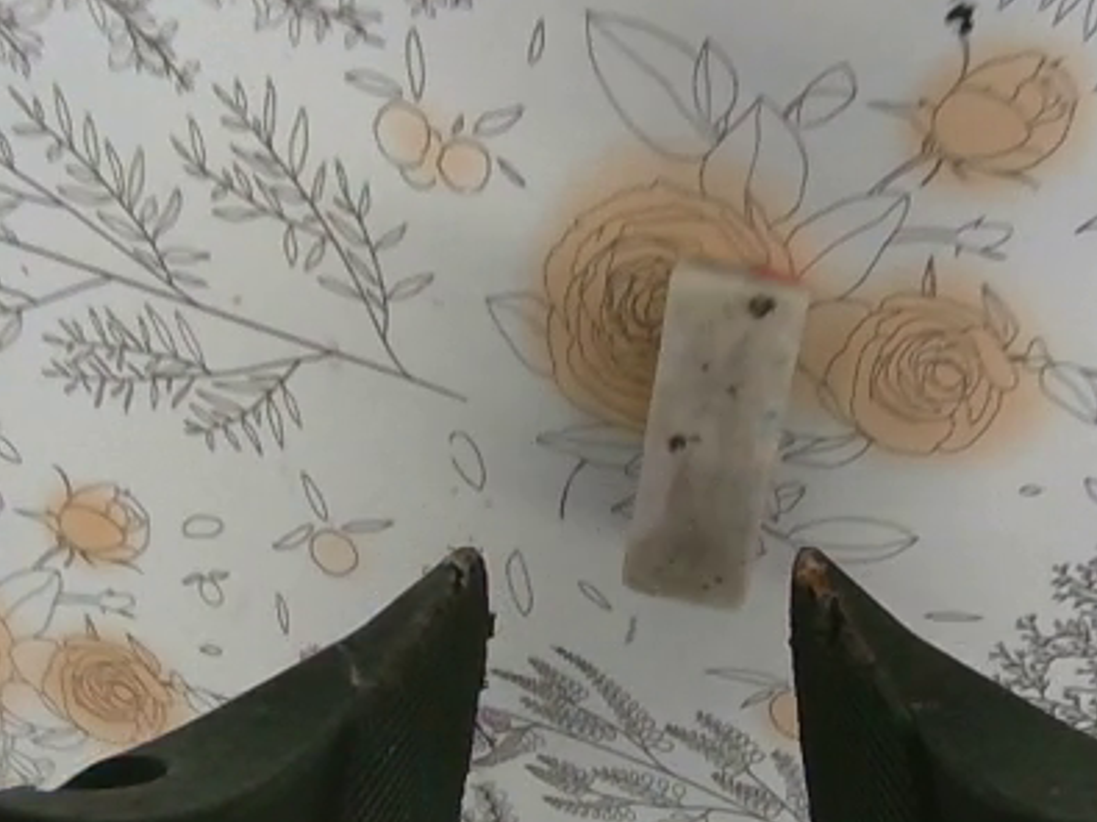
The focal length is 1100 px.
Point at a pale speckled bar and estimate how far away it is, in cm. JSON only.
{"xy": [734, 329], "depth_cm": 14.7}
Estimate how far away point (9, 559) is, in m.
0.212
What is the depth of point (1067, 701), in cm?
18.7
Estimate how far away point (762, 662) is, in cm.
19.4
